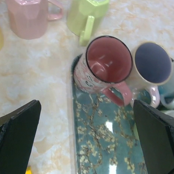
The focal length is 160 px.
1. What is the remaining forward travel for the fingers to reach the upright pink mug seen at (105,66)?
0.186 meters
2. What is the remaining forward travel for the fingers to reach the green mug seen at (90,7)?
0.236 meters
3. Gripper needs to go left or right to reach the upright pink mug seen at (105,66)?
right
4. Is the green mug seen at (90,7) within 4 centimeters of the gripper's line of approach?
yes
